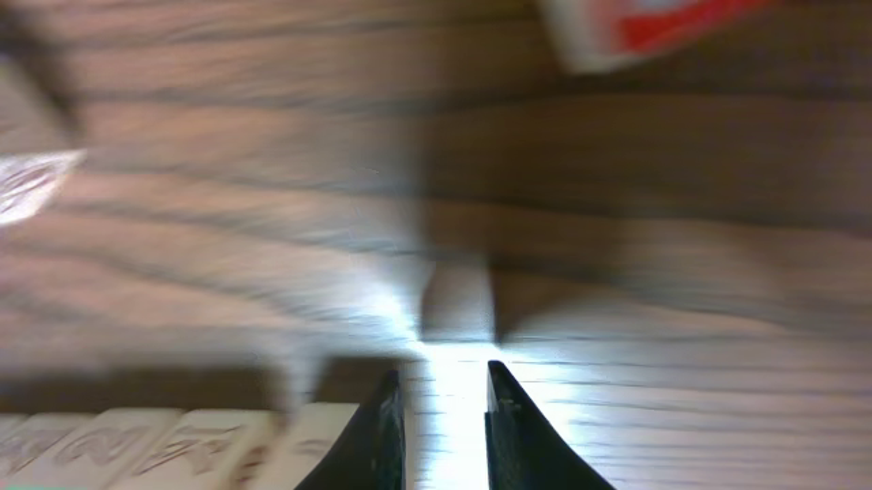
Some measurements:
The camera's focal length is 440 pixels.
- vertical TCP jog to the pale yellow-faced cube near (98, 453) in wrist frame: Down by 3 centimeters.
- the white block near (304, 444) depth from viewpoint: 11 centimeters.
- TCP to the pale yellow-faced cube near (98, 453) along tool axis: 1 centimeter.
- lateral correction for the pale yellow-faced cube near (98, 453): Left.
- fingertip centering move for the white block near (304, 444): Left by 3 centimeters and down by 2 centimeters.
